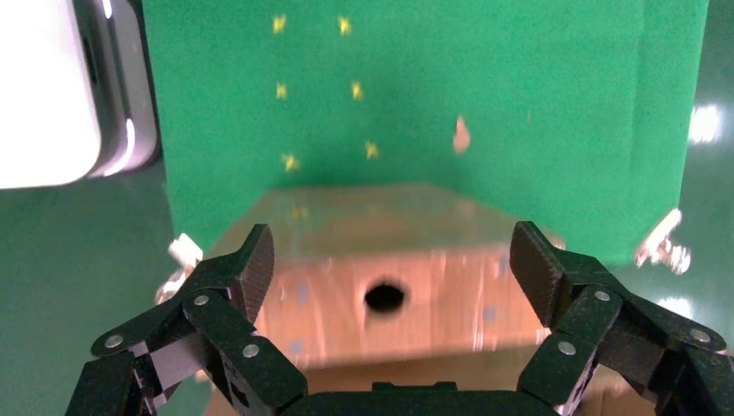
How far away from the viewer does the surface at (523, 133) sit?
41.7 cm.
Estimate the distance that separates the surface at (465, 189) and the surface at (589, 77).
17.9 cm.
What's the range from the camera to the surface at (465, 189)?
42.7 cm.
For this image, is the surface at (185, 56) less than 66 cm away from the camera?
Yep.
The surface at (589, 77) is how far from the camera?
40.8 cm.
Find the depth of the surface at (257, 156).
41.3 cm.
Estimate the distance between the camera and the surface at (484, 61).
40.0 cm.
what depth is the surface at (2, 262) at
43.3 cm.
